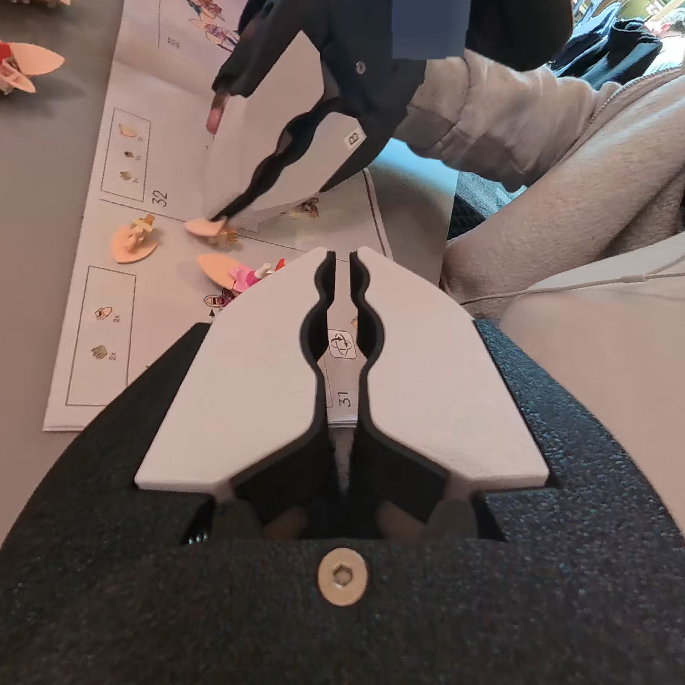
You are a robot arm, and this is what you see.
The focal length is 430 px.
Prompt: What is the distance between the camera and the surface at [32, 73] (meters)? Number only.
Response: 0.168

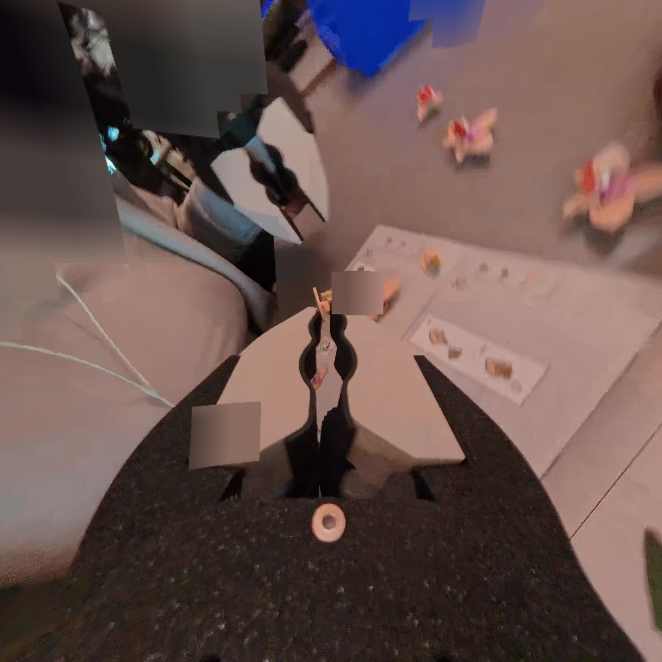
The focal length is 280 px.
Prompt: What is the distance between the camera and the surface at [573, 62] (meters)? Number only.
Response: 0.210

